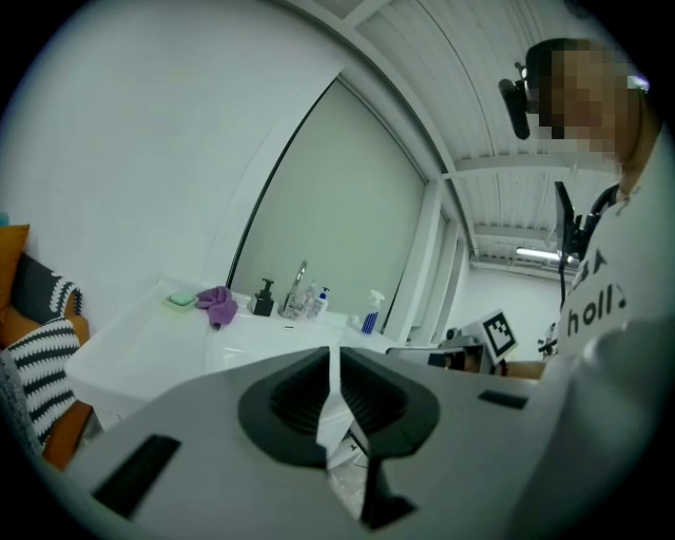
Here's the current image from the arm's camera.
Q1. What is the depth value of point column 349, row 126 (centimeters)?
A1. Roughly 96.8 cm

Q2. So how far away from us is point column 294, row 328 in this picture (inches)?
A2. Roughly 24.5 in

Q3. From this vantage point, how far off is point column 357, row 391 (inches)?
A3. Roughly 3.1 in

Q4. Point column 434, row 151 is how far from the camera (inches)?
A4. Roughly 58.1 in

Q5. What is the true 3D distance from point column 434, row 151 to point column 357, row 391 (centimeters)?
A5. Roughly 235.8 cm

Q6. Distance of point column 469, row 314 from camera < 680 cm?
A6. Yes

